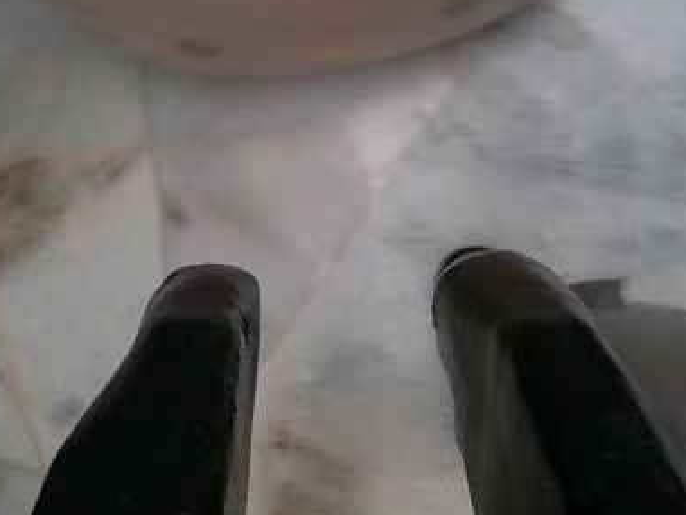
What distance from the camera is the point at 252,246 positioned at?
25.28 inches

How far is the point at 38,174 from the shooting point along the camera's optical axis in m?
0.67

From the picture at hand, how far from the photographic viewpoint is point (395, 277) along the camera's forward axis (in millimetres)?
627

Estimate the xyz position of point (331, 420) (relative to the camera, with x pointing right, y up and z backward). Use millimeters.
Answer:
(-11, -145, -646)

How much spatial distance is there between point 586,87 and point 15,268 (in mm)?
542

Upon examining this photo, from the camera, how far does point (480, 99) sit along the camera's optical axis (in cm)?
61.0

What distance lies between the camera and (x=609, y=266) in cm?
60.6

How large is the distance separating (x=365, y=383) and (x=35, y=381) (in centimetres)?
32.0

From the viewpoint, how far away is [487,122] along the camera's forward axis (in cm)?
61.1

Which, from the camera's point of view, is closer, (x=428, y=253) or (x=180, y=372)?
(x=180, y=372)

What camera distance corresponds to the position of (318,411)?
0.65 meters

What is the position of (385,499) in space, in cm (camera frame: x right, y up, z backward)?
(3.7, -21.5, -64.6)

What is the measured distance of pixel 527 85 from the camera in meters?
0.61

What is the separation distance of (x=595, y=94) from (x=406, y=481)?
1.204ft

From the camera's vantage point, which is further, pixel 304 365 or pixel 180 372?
pixel 304 365

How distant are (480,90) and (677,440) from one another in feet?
1.88

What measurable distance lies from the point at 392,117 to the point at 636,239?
8.84 inches

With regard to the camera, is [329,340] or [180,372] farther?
[329,340]

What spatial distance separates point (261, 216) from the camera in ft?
2.10

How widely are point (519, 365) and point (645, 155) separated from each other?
581 millimetres

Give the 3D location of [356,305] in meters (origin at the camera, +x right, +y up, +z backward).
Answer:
(0.011, -0.042, -0.633)
